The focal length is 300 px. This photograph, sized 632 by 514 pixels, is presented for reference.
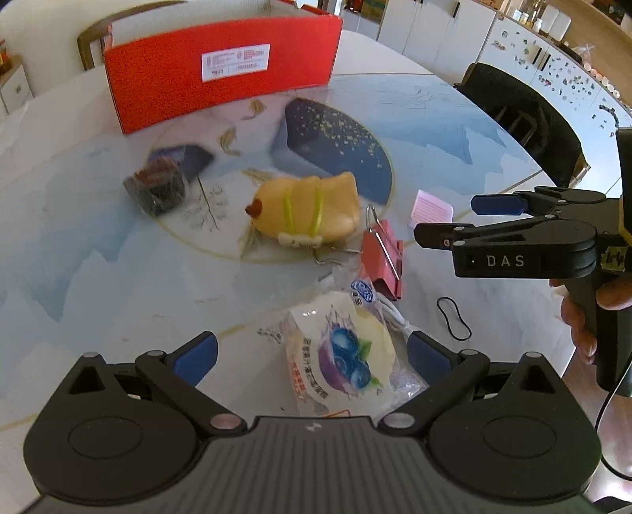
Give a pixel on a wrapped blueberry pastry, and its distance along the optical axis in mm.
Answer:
(344, 356), 135 mm

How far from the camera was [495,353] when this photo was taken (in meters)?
0.19

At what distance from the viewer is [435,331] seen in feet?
0.64

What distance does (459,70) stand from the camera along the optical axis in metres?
1.60

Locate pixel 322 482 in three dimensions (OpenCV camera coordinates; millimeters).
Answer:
(2, 39, 42)

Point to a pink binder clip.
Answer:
[381,257]

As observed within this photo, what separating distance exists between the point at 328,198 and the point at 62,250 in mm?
223

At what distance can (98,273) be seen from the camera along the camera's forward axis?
0.18 metres

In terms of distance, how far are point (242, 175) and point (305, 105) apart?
146mm

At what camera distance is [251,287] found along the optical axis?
194 mm

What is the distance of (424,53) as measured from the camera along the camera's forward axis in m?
1.77

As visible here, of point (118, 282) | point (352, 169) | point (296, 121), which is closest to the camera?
point (118, 282)

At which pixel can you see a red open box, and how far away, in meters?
(221, 71), 0.264 meters

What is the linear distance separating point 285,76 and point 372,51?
0.31 meters

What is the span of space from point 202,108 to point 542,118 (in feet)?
2.64

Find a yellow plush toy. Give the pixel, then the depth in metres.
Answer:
[308,210], 0.181 metres

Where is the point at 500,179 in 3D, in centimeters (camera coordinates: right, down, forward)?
(24.3, -10.7, 31.3)

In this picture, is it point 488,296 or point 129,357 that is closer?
point 129,357

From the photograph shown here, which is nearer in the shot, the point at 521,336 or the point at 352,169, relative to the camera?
the point at 521,336

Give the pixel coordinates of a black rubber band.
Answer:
(453, 318)

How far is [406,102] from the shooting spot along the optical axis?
0.37 metres

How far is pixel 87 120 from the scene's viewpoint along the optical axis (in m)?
0.27
